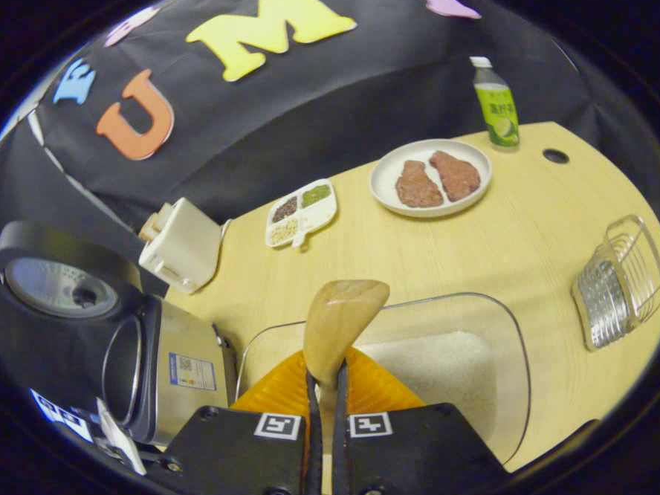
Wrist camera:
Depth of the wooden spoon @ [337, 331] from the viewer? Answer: 3.9 inches or so.
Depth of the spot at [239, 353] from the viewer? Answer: 12.8 inches or so.
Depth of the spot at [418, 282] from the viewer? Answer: 10.6 inches or so.
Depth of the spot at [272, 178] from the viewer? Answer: 24.7 inches or so.
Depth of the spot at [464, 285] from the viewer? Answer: 9.3 inches or so.
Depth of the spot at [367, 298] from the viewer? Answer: 3.7 inches or so.
